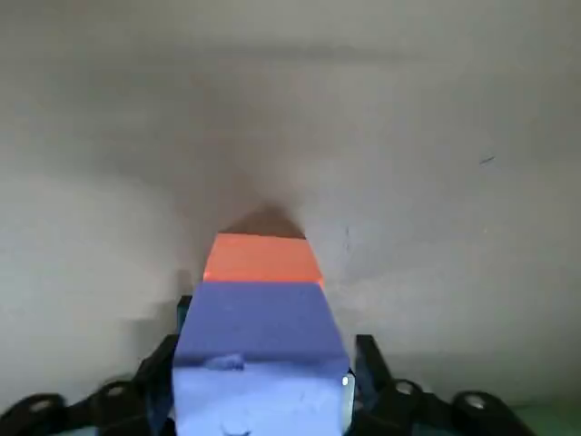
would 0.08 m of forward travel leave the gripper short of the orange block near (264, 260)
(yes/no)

no

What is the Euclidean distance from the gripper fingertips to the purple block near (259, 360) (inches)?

1.6 in away.

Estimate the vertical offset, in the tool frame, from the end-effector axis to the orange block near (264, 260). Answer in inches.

It's 1.0 in up in the gripper's frame.

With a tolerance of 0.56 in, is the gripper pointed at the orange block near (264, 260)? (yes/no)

no

